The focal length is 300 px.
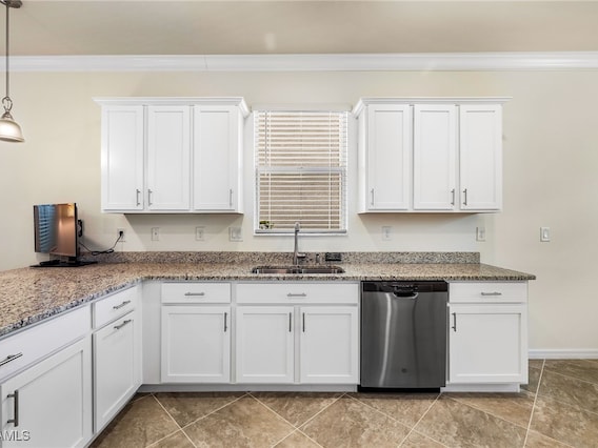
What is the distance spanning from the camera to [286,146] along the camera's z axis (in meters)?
2.85

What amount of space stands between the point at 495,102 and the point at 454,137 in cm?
43

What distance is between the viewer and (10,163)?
9.01ft

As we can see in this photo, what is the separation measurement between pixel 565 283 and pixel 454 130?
1.80 metres

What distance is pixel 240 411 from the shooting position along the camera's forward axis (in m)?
2.00

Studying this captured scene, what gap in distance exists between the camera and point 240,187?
8.35 ft

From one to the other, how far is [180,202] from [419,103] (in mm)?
2107

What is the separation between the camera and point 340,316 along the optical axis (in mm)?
2158

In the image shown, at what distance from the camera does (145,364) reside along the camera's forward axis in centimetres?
214

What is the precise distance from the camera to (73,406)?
1.46 m

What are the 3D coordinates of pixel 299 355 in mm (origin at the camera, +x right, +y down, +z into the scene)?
(2, 942, 2149)

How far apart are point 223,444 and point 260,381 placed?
471 mm

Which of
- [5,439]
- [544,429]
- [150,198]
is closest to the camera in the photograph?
[5,439]

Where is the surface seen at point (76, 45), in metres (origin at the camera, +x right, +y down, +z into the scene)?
(-1.91, -1.53, 2.55)

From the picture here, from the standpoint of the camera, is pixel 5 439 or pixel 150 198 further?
pixel 150 198

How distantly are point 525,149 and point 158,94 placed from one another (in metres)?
3.44

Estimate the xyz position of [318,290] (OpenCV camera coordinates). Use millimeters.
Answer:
(138, 478, 2157)

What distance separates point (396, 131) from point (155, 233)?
2304 millimetres

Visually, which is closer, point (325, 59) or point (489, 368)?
point (489, 368)

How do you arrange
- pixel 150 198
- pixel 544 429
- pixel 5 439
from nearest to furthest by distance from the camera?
pixel 5 439 < pixel 544 429 < pixel 150 198

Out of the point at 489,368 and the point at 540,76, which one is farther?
the point at 540,76

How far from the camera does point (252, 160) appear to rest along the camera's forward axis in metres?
2.79

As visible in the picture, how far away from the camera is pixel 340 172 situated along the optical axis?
2.86 m
